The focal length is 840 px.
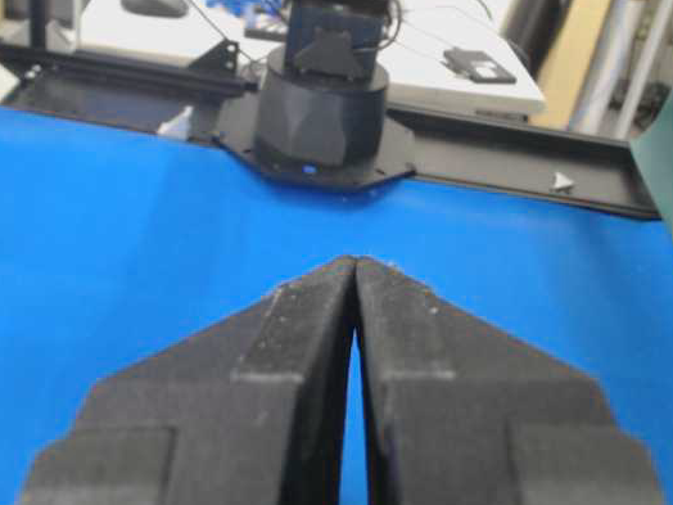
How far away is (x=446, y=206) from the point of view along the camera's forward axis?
2.286 feet

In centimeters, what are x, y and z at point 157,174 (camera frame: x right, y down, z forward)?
(-14.4, -6.3, 67.2)

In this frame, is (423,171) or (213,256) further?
(423,171)

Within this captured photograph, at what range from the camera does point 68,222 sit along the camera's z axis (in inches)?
23.43

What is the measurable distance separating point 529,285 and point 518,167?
8.45 inches

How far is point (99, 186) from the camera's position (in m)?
0.642

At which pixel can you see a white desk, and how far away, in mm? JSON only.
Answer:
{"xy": [172, 30], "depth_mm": 1034}

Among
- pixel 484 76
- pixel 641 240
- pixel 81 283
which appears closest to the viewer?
pixel 81 283

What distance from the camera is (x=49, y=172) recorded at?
650mm

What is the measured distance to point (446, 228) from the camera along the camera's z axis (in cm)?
66.7

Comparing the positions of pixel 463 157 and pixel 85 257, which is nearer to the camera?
pixel 85 257

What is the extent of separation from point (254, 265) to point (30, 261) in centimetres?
14.7

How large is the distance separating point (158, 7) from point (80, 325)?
0.671 meters

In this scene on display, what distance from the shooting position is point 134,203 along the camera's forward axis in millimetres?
629

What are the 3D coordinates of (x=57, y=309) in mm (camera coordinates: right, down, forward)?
(-171, 35, 515)

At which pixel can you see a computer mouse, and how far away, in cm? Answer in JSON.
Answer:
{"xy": [156, 1], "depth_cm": 106.8}

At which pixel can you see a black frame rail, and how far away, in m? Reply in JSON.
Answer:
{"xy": [518, 162], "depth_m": 0.809}

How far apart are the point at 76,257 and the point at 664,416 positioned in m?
0.392

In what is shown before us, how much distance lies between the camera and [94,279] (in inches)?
21.44

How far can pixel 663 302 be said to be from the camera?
62.3 centimetres
